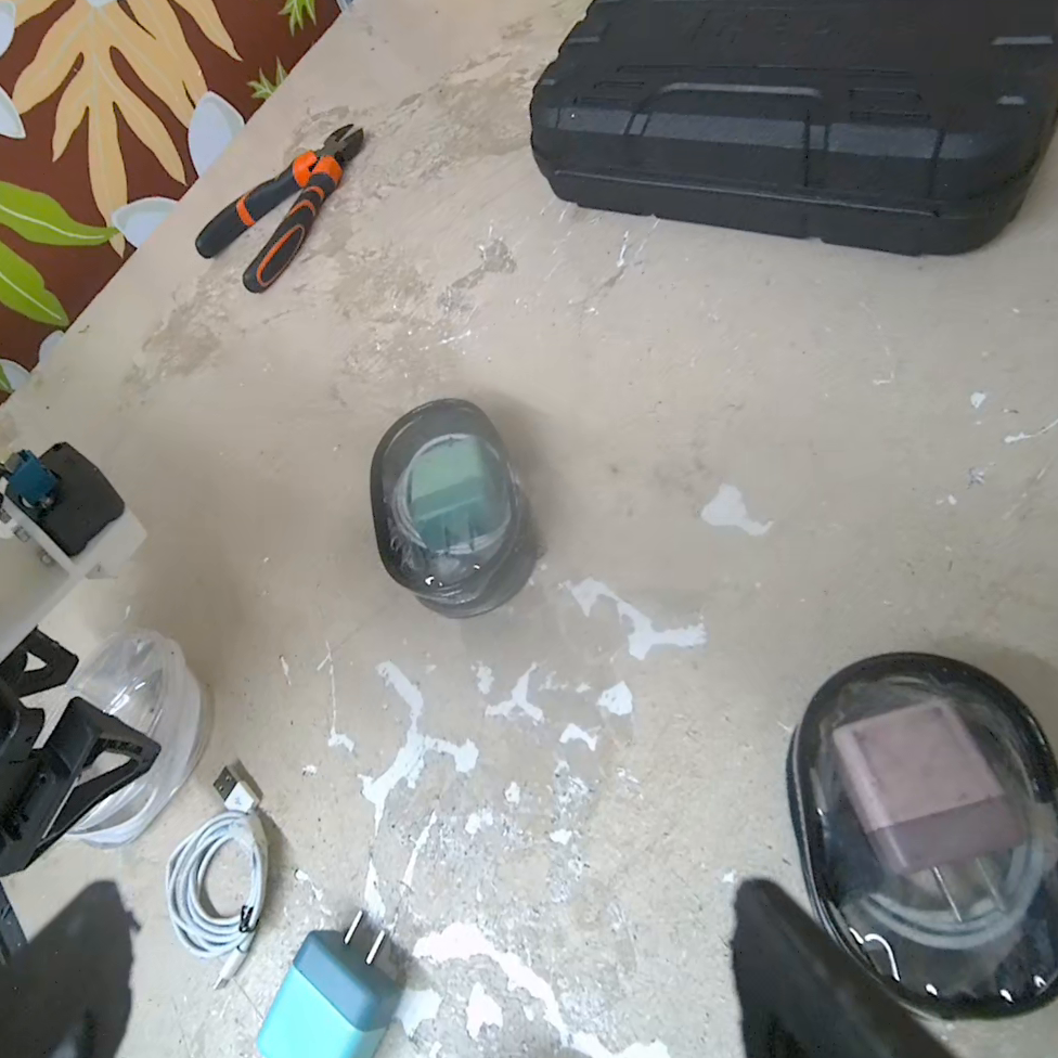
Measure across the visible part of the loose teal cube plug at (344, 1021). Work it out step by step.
Physical span ≈ 4.6 cm
Opposite edges: (278, 988), (382, 1040)
Apparent span = √((382 − 278)² + (1040 − 988)²) = 116 px
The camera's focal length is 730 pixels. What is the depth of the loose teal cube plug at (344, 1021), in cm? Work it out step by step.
Distance = focal length × physical span / apparent span = 730 × 4.6 / 116 = 28.9 cm
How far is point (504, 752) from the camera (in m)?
0.332
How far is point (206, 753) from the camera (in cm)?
39.6
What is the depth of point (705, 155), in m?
0.370
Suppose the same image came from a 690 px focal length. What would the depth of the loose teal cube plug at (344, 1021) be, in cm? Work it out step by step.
Distance = focal length × physical span / apparent span = 690 × 4.6 / 116 = 27.4 cm
